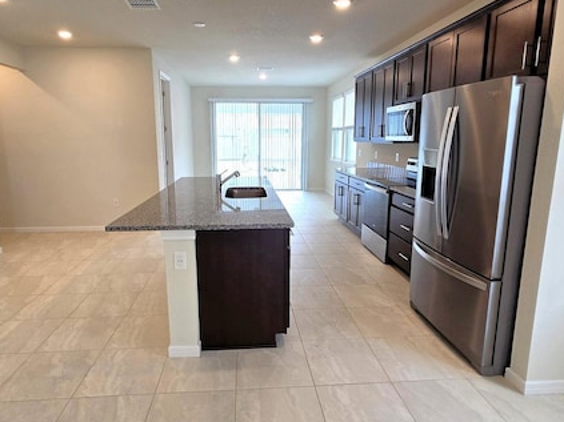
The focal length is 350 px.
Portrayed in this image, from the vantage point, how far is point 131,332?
251cm

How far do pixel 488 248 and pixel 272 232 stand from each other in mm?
1225

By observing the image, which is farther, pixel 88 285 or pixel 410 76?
pixel 410 76

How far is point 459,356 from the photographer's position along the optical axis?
2.36 m

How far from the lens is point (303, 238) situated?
4.86 m

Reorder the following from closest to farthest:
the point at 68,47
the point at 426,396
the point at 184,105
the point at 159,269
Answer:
the point at 426,396
the point at 159,269
the point at 68,47
the point at 184,105

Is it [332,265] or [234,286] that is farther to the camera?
[332,265]

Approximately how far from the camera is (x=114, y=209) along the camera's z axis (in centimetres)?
508

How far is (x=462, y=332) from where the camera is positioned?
230 centimetres

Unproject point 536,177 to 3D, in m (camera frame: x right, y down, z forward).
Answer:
(1.31, -0.17, 1.90)

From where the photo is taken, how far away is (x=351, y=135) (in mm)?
7106

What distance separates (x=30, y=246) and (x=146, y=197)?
1578mm

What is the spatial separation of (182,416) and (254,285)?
0.82m

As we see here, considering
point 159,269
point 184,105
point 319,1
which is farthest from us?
point 184,105

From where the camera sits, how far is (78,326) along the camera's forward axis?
2.56 meters

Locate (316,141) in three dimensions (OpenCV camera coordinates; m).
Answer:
(0.83, -1.72, 8.76)

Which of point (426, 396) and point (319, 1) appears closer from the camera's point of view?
point (426, 396)

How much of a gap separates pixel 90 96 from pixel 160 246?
7.67ft

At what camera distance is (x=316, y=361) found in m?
2.25

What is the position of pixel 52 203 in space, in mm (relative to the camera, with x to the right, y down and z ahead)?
(-3349, -118, 4937)

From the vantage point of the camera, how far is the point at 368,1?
3133 millimetres

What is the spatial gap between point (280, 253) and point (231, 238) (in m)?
0.33

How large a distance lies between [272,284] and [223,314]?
380 millimetres
